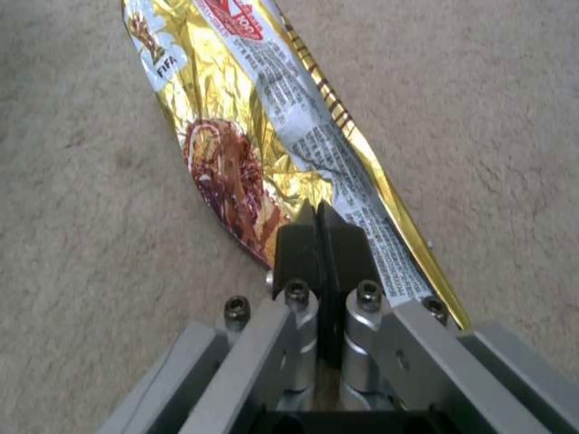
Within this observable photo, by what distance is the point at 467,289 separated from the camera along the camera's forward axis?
0.121m

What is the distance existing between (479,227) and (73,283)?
0.573 feet

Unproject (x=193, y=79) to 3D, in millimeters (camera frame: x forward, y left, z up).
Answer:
(131, 44, 46)

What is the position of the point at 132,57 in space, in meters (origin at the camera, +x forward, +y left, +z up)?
(0.169, 0.092, 0.069)

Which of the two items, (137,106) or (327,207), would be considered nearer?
(327,207)

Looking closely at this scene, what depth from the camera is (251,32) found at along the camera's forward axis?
13.5cm

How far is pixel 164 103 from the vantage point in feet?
0.435

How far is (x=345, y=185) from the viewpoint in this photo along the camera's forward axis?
12.6 centimetres

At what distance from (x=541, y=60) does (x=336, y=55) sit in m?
0.121

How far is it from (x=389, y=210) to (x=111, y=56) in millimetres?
167

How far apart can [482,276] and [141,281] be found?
142mm

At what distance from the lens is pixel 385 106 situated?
158mm

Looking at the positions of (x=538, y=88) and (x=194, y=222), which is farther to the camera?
(x=538, y=88)

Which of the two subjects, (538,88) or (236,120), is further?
(538,88)

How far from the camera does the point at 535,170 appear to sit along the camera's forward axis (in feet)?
0.473

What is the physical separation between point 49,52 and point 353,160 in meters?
0.180

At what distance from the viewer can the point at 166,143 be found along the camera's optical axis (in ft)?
0.482

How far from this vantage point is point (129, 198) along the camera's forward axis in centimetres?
13.5

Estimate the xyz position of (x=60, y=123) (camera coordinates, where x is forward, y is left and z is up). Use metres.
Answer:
(0.150, 0.119, 0.036)

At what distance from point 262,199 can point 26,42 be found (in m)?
0.167

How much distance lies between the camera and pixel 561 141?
0.495 feet
